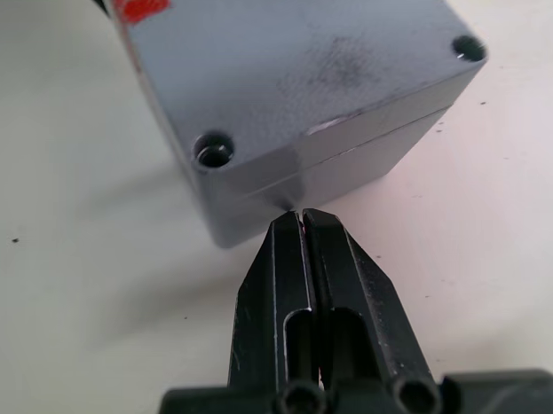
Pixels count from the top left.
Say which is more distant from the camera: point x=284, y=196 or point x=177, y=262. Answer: Seen from the camera, of point x=284, y=196 and point x=177, y=262 the further one is point x=177, y=262.
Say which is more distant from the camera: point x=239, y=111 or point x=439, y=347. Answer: Seen from the camera, of point x=239, y=111 and point x=439, y=347 the further one is point x=439, y=347.
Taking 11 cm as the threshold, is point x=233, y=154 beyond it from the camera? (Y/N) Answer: N.
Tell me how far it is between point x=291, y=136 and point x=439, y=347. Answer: Between point x=291, y=136 and point x=439, y=347, the distance is 8.4 cm.
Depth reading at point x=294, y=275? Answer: The image puts point x=294, y=275 at a depth of 7.0 cm.
